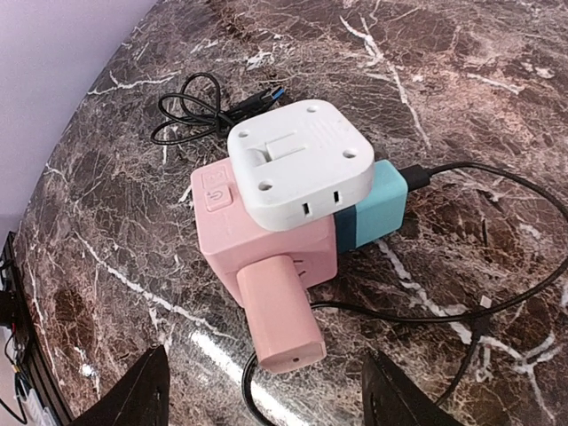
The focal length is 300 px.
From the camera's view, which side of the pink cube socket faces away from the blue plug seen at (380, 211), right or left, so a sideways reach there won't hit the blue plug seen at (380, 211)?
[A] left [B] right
A
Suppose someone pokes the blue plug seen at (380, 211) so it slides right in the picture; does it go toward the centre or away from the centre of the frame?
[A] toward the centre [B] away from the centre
B
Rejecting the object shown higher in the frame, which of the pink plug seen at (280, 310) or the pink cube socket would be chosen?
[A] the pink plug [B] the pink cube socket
A
